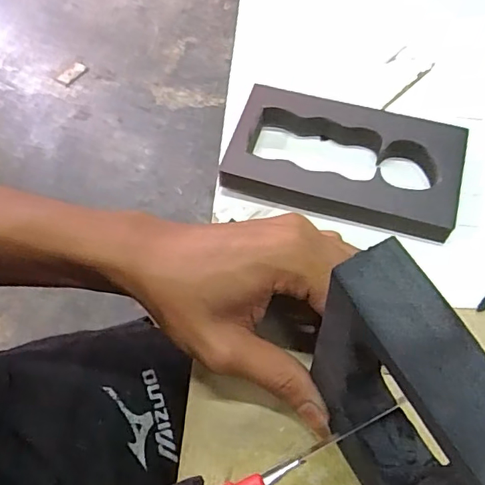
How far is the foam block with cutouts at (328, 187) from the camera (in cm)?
31.5
